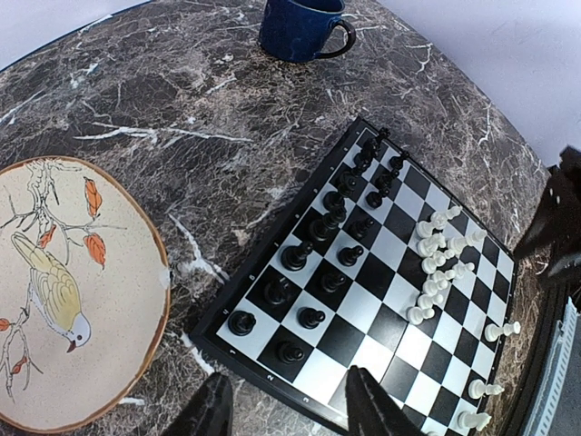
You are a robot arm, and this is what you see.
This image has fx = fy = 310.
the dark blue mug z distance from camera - 0.306 m
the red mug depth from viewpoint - Not in frame
